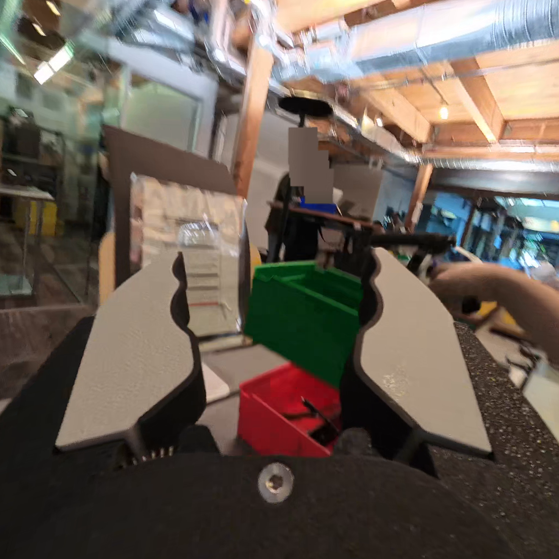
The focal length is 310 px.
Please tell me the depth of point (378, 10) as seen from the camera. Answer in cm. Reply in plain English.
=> The distance between the lens and point (378, 10) is 287.6 centimetres.
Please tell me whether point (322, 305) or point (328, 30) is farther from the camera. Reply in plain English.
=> Of point (322, 305) and point (328, 30), the one sitting further away is point (328, 30).
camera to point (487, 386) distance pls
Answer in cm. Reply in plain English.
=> The scene depth at point (487, 386) is 7.1 centimetres.
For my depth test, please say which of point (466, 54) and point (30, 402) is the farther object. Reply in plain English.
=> As for point (466, 54) and point (30, 402), the farther away is point (466, 54).
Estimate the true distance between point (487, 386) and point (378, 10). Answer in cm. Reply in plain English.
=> The distance from point (487, 386) to point (378, 10) is 396.6 centimetres.
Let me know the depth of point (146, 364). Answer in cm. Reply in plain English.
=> Point (146, 364) sits 7.4 centimetres from the camera.
